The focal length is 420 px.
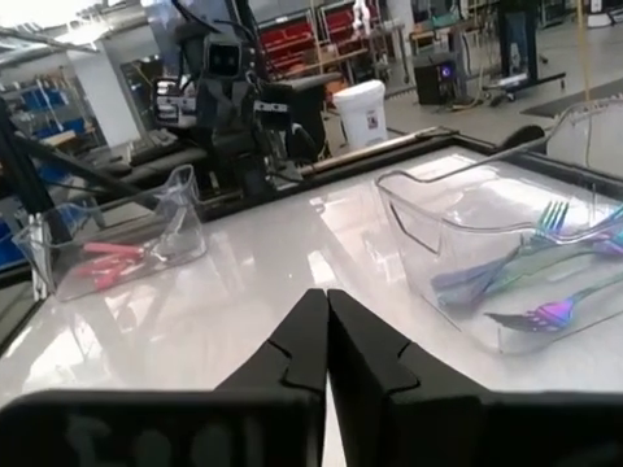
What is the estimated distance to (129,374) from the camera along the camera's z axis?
15.31 inches

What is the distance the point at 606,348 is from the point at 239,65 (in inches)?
19.74

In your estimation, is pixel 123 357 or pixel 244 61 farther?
pixel 244 61

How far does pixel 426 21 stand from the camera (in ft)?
15.912

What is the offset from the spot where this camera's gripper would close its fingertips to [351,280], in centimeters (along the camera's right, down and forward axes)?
(3.6, 3.0, 33.5)

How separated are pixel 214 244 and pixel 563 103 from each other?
399.2 cm

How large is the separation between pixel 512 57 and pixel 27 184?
490.3 cm

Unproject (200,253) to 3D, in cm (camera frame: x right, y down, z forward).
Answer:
(-16.5, 3.0, 61.6)

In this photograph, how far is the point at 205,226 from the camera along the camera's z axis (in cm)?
72.2

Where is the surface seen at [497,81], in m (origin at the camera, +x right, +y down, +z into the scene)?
(1.950, -1.604, 4.553)

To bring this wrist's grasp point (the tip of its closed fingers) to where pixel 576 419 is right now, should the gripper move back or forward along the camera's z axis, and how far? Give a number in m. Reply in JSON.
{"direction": "back", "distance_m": 0.073}

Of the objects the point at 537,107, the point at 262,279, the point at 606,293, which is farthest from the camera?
the point at 537,107

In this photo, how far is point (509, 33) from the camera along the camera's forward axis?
4.388 meters

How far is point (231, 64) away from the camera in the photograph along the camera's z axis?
56.4cm

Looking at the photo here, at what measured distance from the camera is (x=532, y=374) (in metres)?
0.278

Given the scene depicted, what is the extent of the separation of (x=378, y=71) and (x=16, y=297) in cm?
494.0

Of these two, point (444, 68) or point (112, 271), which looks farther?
point (444, 68)

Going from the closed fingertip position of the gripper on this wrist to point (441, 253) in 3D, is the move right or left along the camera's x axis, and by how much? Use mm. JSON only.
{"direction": "right", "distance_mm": 95}

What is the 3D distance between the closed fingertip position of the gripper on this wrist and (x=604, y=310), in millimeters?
290

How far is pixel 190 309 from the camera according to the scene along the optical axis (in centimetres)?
47.4

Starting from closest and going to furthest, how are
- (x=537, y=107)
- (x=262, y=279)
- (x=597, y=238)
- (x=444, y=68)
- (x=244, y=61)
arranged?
(x=597, y=238), (x=262, y=279), (x=244, y=61), (x=537, y=107), (x=444, y=68)

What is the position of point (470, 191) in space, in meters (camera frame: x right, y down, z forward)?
(0.209, -0.056, 0.571)

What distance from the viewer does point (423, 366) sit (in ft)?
0.221

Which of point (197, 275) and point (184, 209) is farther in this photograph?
point (184, 209)

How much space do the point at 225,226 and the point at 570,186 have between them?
1.598 feet

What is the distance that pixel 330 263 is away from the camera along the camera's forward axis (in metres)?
0.489

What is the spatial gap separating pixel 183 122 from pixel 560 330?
48.6cm
